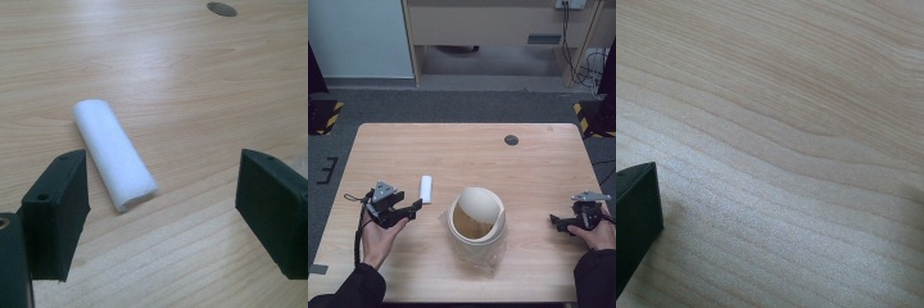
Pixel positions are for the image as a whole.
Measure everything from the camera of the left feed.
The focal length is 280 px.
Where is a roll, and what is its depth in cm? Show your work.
Position in the image: (114, 154)
Opposite edges: (94, 160), (131, 142)
Span in the image = sqrt((131 - 94)^2 + (160 - 142)^2) = 41 px
Actual span: about 3.0 cm
Distance from the camera = focal length * actual span / span in the image = 280 * 3.0 / 41 = 20.5 cm
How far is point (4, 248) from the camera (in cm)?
5.9
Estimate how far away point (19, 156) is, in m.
0.203
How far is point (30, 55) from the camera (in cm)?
27.9
